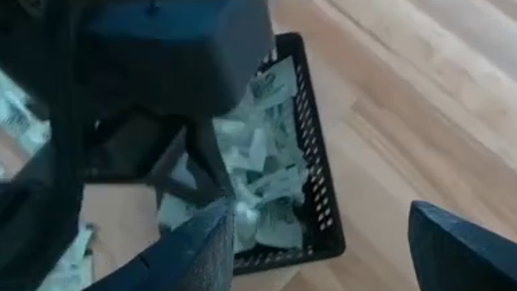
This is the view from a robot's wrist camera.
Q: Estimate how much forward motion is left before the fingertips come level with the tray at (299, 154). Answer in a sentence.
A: The forward offset of the tray at (299, 154) from the gripper's fingertips along the gripper's axis is 18.5 centimetres.
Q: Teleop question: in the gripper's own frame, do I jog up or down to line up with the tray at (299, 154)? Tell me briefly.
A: It's down.
